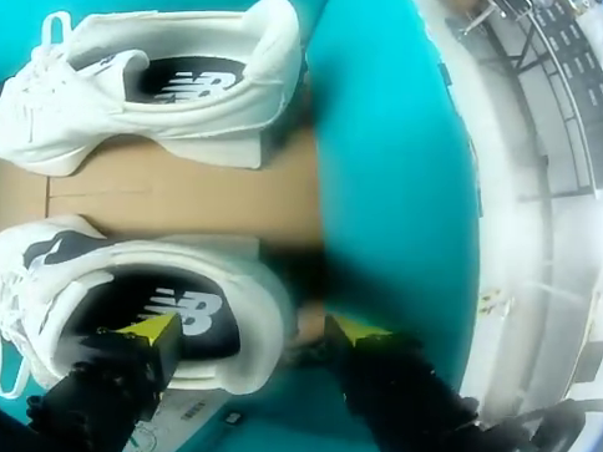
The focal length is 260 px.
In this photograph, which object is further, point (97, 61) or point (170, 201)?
point (170, 201)

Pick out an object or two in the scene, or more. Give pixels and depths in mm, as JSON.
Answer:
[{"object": "box wall", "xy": [390, 142], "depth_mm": 121}, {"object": "dark insole", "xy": [135, 305], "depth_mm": 140}]

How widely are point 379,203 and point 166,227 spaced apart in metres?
0.156

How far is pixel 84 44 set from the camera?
0.089 m

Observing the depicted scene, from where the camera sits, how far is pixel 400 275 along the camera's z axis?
12.0 centimetres

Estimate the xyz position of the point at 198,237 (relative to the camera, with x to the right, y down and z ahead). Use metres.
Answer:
(-0.078, 0.009, 0.189)

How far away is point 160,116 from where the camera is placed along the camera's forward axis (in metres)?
0.113

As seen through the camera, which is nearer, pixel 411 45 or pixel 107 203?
pixel 411 45

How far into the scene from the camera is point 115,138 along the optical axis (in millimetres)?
175

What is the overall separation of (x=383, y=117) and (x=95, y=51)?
0.600 ft

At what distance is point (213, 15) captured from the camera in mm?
114

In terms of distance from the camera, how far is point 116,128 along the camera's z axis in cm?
11.2

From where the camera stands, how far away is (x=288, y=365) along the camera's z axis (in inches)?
6.96

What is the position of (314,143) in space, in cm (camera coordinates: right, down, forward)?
(1.2, -7.0, 21.7)

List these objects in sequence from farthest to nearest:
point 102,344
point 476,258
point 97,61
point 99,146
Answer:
point 99,146 → point 97,61 → point 476,258 → point 102,344

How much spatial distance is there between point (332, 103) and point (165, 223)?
6.21 inches

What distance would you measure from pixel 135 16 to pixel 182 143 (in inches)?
3.83

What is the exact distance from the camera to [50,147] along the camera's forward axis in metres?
0.118
